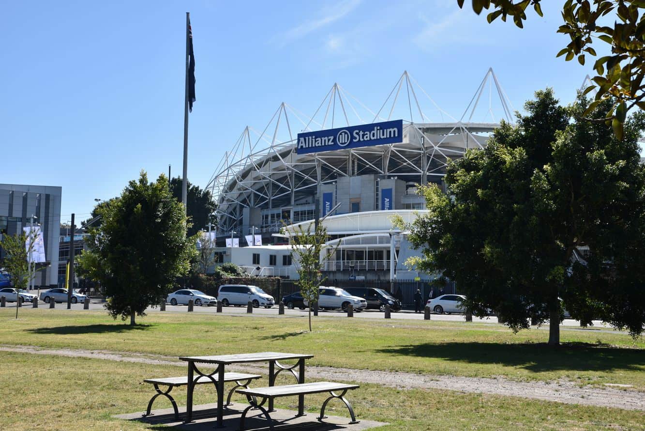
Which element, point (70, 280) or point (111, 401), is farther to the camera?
point (70, 280)

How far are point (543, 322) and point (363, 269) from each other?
152 feet

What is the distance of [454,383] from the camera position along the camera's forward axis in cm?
1288

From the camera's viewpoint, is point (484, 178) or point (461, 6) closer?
point (461, 6)

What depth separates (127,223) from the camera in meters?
30.0

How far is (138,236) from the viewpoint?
1168 inches

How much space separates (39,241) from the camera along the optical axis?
65312 mm

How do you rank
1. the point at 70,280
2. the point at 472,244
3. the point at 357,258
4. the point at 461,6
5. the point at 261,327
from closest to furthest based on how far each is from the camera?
the point at 461,6 → the point at 472,244 → the point at 261,327 → the point at 70,280 → the point at 357,258

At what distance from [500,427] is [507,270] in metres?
10.7

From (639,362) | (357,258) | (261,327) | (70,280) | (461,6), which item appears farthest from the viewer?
(357,258)

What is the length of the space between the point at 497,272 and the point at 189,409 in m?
13.6

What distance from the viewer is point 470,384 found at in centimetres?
1277

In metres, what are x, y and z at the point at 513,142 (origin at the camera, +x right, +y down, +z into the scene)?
(6.04, -2.32, 21.66)

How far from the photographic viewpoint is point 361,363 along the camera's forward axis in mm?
15789

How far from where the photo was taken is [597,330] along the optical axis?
28.8 m

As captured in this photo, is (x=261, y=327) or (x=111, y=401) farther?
(x=261, y=327)

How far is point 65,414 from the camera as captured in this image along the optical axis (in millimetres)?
9203

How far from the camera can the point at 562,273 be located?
1806 centimetres

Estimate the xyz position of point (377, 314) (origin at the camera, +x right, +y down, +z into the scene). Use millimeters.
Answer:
(3425, 6198, 42844)

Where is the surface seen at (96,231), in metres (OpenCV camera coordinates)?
(-9.89, 0.71, 29.94)

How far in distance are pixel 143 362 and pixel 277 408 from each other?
6.66 meters

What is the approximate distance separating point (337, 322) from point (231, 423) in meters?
23.4

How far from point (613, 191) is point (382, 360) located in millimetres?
7650
